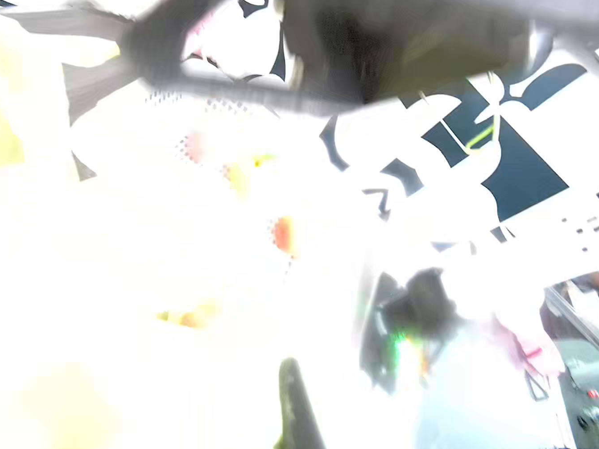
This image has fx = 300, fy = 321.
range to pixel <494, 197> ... 27.0 inches.
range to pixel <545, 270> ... 13.5 inches.
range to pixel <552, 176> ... 24.6 inches.
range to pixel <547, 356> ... 30.7 inches.
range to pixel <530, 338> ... 30.9 inches.
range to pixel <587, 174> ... 23.8 inches.
